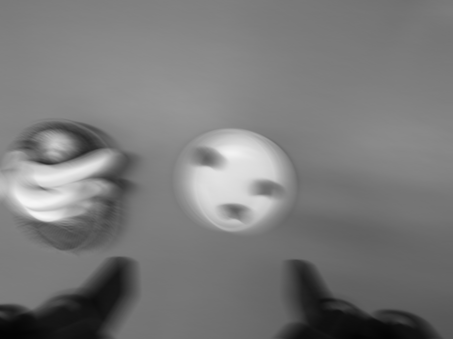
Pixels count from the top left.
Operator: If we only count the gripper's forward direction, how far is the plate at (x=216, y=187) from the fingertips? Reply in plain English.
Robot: 389mm ahead.
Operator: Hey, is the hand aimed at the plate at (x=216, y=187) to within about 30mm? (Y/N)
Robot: Y
